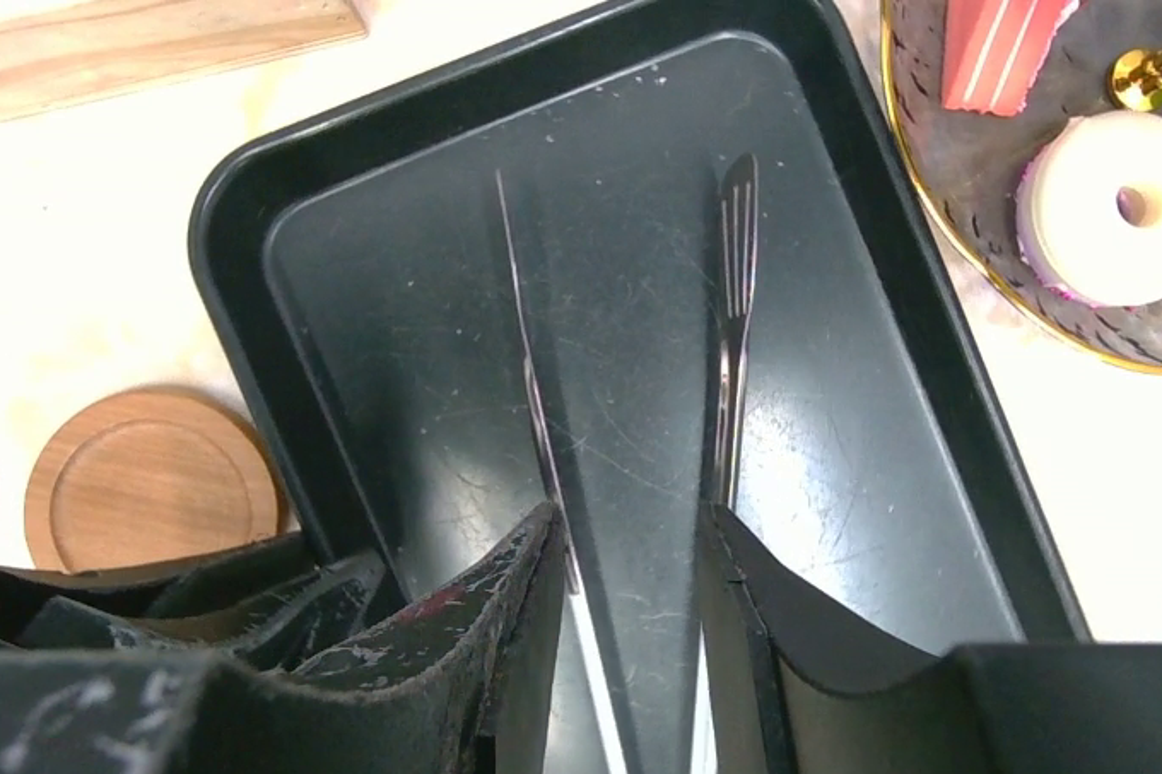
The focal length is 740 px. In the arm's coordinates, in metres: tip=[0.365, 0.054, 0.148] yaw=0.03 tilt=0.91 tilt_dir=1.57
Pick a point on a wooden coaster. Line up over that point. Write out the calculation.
Wooden coaster: at (154, 487)
Going straight down, the gripper lands at: (629, 485)
Offset right in the image ≈ -0.172 m
Offset up in the image ≈ -0.001 m
Image right, in the arm's axes = (cos(yaw), sin(yaw)) = (cos(0.03), sin(0.03)) = (1.000, 0.030)
Image up, in the arm's axes = (-sin(yaw), cos(yaw)) = (-0.030, 1.000)
Move = offset right · image right + offset up · image up = -0.172 · (1.000, 0.030) + (-0.001) · (-0.030, 1.000) = (-0.172, -0.006) m
Goal = tip + move = (0.365, 0.054) + (-0.172, -0.006) = (0.193, 0.048) m
Length of the move = √((-0.172)² + (-0.006)²) = 0.172 m
Lined up to begin with (within 0.02 m)? 0.172 ≥ 0.02, so no
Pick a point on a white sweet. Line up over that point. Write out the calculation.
White sweet: at (1120, 192)
Going straight down, the gripper lands at: (629, 485)
Offset right in the image ≈ 0.170 m
Offset up in the image ≈ 0.104 m
Image right, in the arm's axes = (cos(yaw), sin(yaw)) = (cos(0.03), sin(0.03)) = (1.000, 0.030)
Image up, in the arm's axes = (-sin(yaw), cos(yaw)) = (-0.030, 1.000)
Move = offset right · image right + offset up · image up = 0.170 · (1.000, 0.030) + 0.104 · (-0.030, 1.000) = (0.167, 0.109) m
Goal = tip + move = (0.365, 0.054) + (0.167, 0.109) = (0.532, 0.163) m
Length of the move = √(0.167² + 0.109²) = 0.199 m
Lined up to begin with (within 0.02 m)? 0.199 ≥ 0.02, so no
